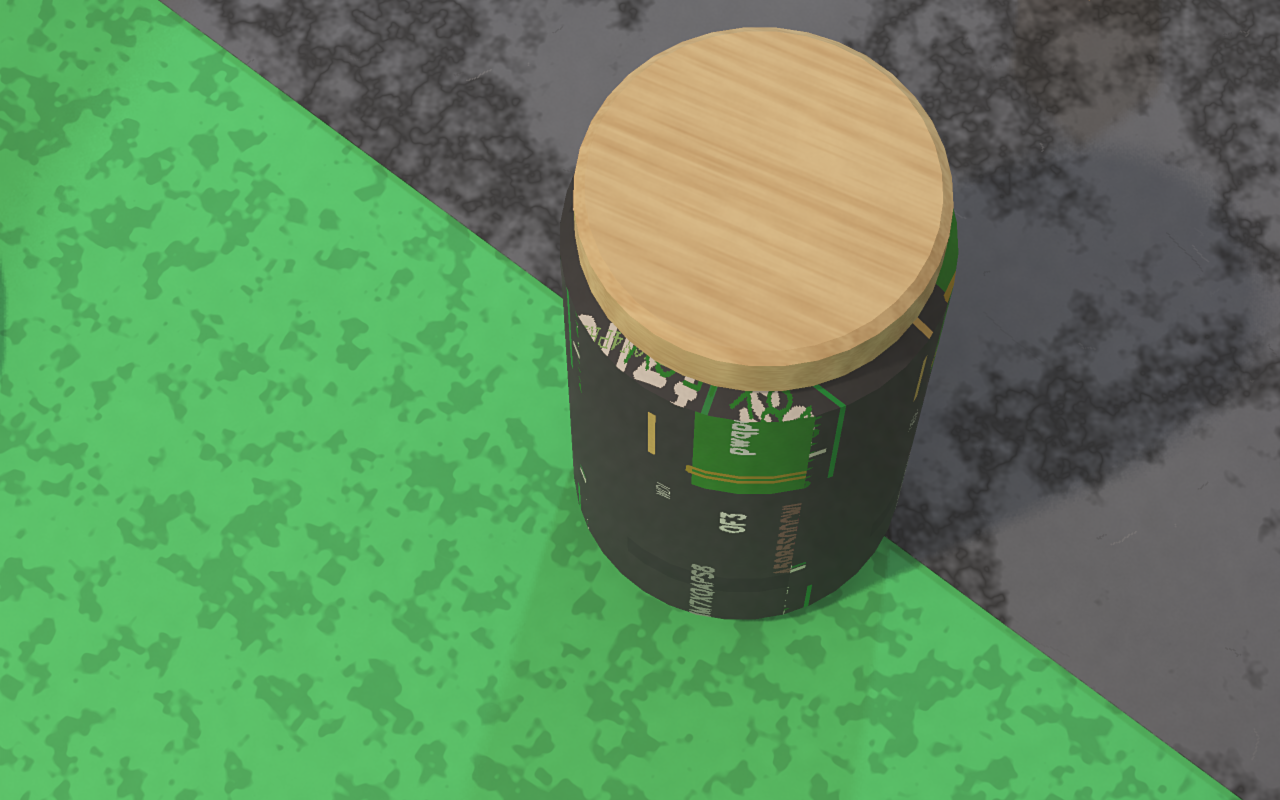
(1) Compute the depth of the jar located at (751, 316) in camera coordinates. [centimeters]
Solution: 44.9cm
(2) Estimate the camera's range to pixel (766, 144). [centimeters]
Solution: 46.2cm
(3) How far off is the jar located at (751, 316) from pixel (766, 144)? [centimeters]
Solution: 3.3cm
